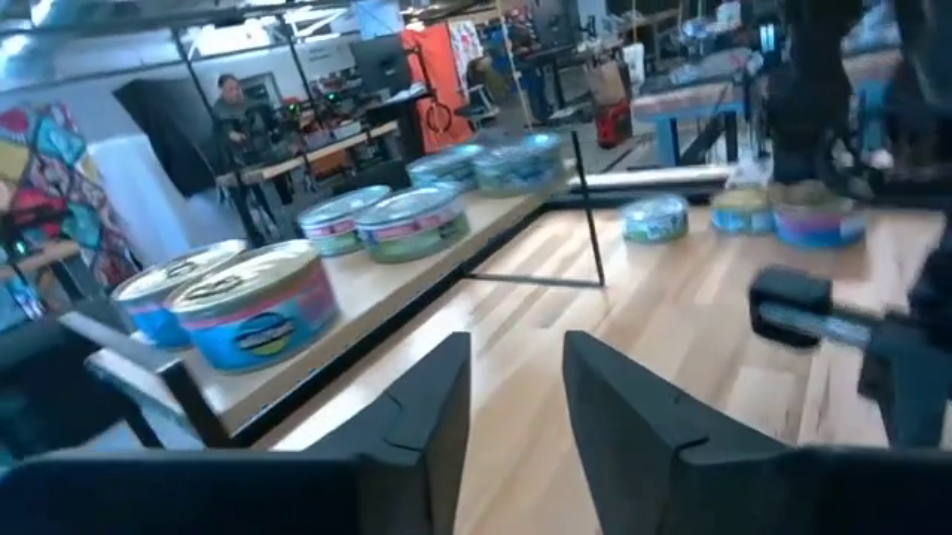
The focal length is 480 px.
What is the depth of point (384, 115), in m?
4.324
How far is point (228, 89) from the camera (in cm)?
359.3
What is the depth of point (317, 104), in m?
3.945
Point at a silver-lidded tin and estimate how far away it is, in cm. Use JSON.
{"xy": [414, 223], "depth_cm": 34.2}
